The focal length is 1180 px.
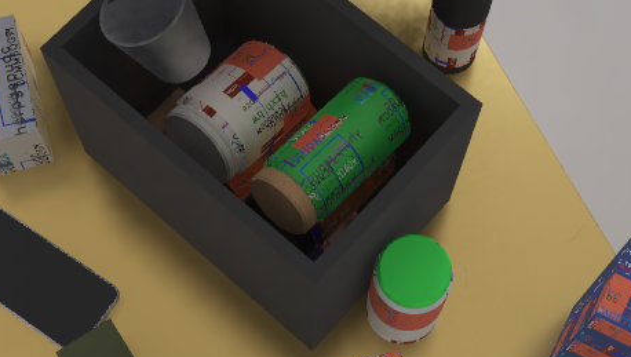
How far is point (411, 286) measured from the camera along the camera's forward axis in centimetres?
97.7

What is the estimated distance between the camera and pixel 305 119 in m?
1.11

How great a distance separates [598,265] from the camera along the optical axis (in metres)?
1.13

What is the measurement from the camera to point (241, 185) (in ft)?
3.58

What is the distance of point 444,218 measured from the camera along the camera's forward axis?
1.14 metres

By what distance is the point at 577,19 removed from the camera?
6.258ft

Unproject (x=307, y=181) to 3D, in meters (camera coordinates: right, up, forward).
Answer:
(-0.006, -0.002, 0.928)

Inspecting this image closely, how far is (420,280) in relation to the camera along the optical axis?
979 millimetres

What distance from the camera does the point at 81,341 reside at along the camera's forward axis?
40.72 inches

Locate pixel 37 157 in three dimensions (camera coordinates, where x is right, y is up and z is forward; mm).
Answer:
(-270, 20, 1137)

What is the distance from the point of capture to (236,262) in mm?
1036
